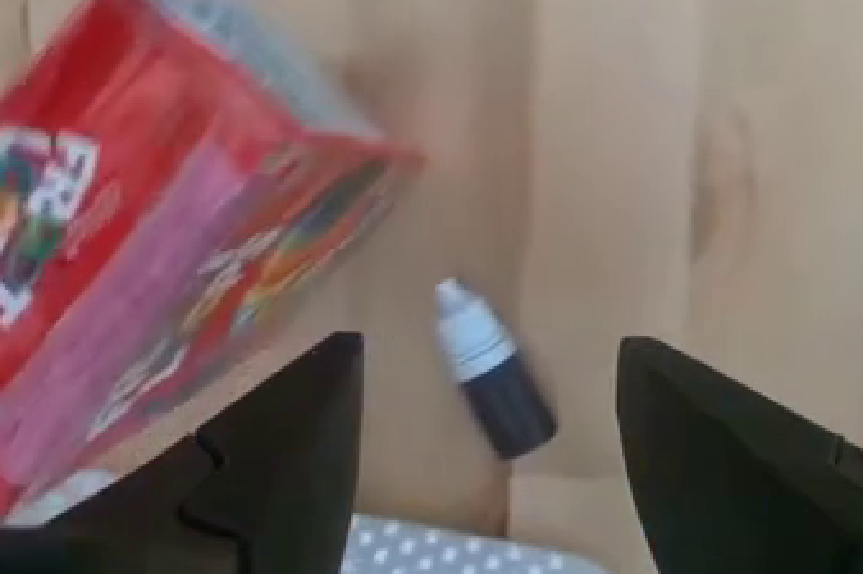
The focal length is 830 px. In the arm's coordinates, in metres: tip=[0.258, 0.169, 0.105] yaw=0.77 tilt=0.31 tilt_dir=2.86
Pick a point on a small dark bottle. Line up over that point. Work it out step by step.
Small dark bottle: at (492, 372)
Where the gripper would land: (536, 253)
Offset right in the image ≈ -0.009 m
Offset up in the image ≈ -0.028 m
Image right, in the arm's axes = (cos(yaw), sin(yaw)) = (cos(0.77), sin(0.77)) = (0.718, 0.696)
Image up, in the arm's axes = (-sin(yaw), cos(yaw)) = (-0.696, 0.718)
Move = offset right × image right + offset up × image up = -0.009 × (0.718, 0.696) + (-0.028) × (-0.696, 0.718) = (0.013, -0.026) m
New position = tip + move = (0.258, 0.169) + (0.013, -0.026) = (0.271, 0.143) m
Length of the move = √(0.013² + (-0.026)²) = 0.029 m
Lined up before moving (within 0.02 m)? 0.029 ≥ 0.02, so no
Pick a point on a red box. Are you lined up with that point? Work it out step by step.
Red box: at (106, 244)
Where the gripper would land: (536, 253)
Offset right in the image ≈ -0.055 m
Offset up in the image ≈ 0.015 m
Image right, in the arm's axes = (cos(yaw), sin(yaw)) = (cos(0.77), sin(0.77)) = (0.718, 0.696)
Image up, in the arm's axes = (-sin(yaw), cos(yaw)) = (-0.696, 0.718)
Move = offset right × image right + offset up × image up = -0.055 × (0.718, 0.696) + 0.015 × (-0.696, 0.718) = (-0.050, -0.028) m
New position = tip + move = (0.258, 0.169) + (-0.050, -0.028) = (0.208, 0.141) m
Length of the move = √((-0.050)² + (-0.028)²) = 0.057 m
Lined up (within 0.02 m)? 0.057 ≥ 0.02, so no
